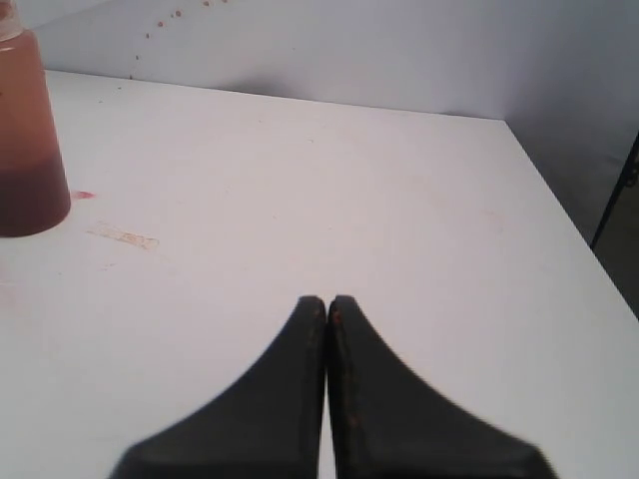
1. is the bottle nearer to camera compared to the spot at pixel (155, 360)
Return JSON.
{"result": false}
